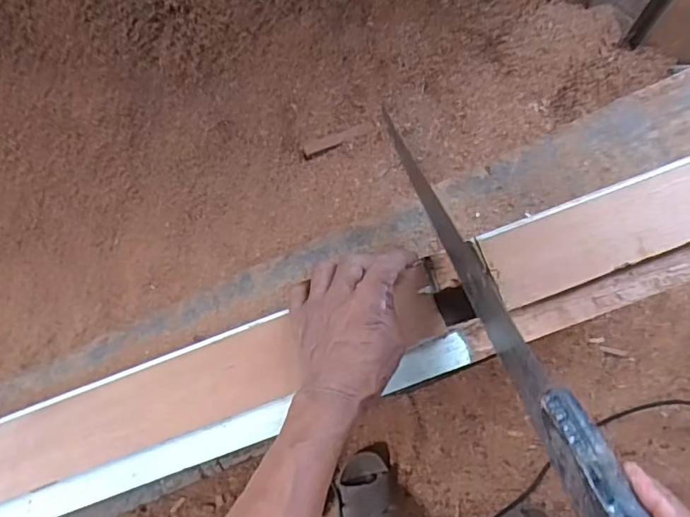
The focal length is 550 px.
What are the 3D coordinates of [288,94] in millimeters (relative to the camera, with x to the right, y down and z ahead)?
(-85, -246, 820)

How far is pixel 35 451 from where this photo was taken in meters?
0.500

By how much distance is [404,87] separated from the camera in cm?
81.9

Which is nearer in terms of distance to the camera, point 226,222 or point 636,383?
point 226,222

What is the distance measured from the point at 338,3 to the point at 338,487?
2.864ft

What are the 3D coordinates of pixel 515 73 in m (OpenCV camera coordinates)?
(0.253, -0.274, 0.809)

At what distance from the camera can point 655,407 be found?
1042 mm

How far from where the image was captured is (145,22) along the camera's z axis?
745 mm

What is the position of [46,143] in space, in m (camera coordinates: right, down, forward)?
(-0.423, -0.163, 0.773)

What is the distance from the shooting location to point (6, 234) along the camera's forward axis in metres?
0.798

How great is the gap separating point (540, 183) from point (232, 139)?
454 millimetres

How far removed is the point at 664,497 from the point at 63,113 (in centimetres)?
80.2

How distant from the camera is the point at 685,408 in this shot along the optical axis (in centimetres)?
101.5

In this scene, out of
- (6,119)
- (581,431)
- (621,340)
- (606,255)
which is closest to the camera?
(581,431)

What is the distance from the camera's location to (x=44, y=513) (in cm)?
50.7

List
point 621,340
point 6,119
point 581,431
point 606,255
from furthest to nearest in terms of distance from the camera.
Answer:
1. point 621,340
2. point 6,119
3. point 606,255
4. point 581,431

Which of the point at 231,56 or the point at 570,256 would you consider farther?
the point at 231,56

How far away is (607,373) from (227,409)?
2.706 ft

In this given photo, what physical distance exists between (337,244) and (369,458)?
0.679 metres

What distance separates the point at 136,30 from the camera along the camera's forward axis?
29.39 inches

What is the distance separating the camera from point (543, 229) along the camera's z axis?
1.604 feet

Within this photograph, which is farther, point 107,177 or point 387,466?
point 387,466

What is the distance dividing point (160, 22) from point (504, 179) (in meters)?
0.524
